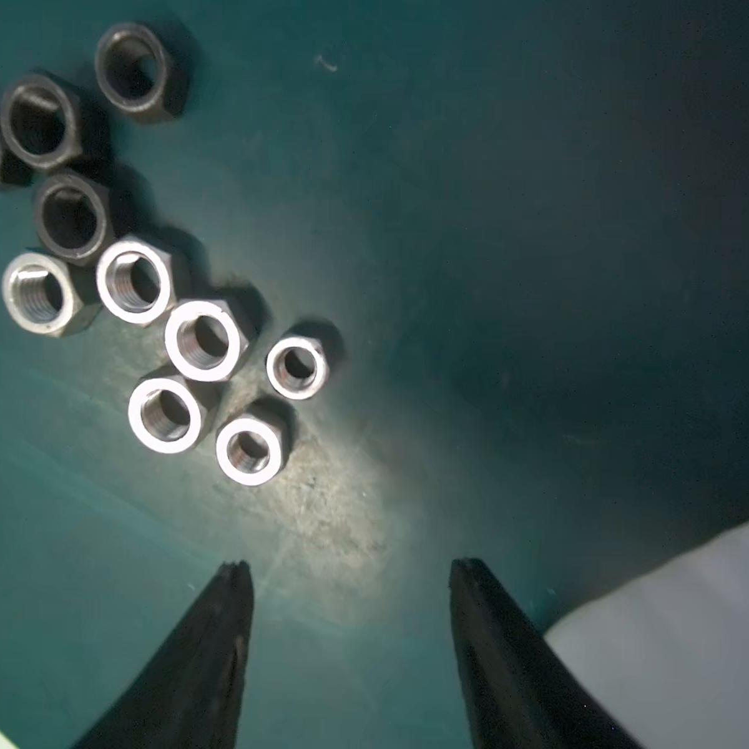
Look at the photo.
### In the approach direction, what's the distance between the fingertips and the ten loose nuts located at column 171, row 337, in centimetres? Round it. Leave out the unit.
5

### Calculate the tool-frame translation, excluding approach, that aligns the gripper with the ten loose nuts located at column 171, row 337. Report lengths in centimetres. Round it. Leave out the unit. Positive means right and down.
-6, -4

